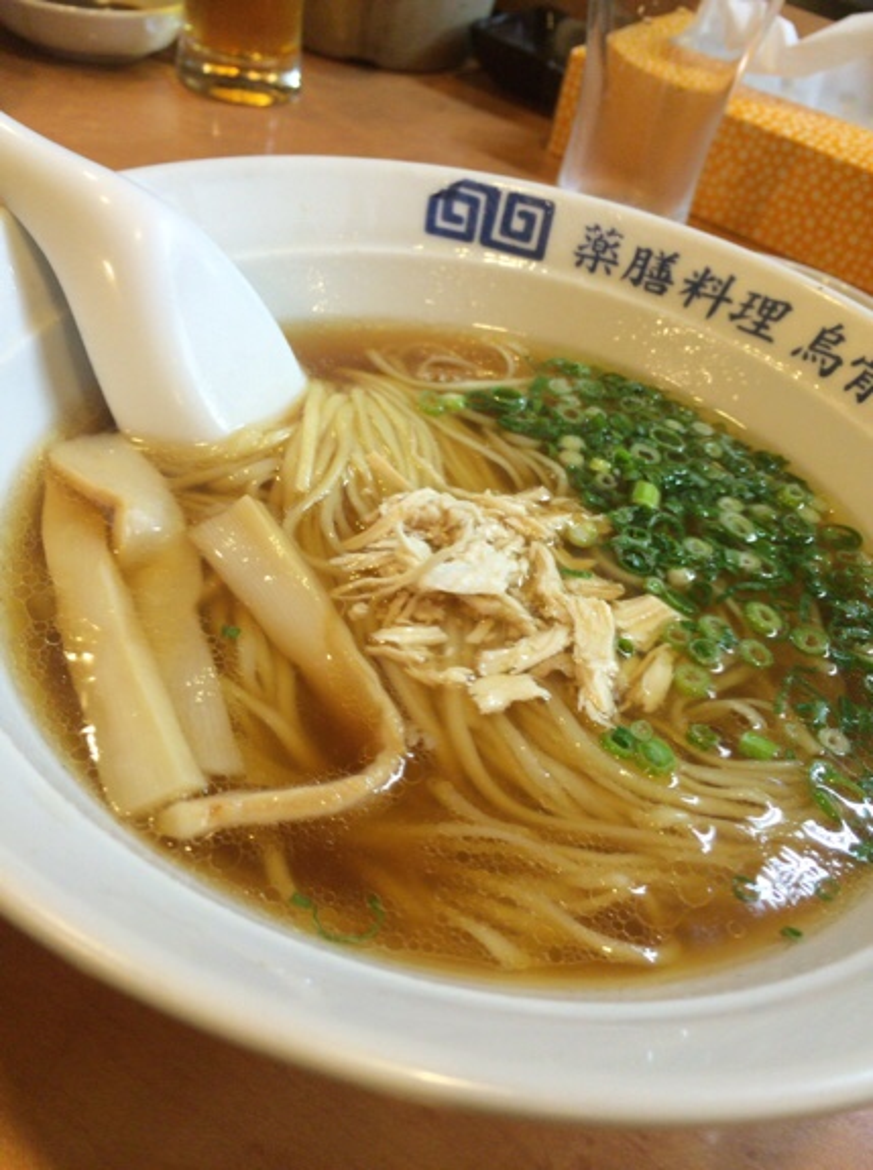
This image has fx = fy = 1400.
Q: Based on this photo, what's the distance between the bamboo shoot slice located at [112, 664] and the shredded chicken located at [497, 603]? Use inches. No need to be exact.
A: about 3 inches
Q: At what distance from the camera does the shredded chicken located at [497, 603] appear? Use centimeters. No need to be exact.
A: about 28 centimeters
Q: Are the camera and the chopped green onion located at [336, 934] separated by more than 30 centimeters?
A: no
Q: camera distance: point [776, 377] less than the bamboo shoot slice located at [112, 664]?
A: no
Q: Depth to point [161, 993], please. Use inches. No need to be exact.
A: about 7 inches
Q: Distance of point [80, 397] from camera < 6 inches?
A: no
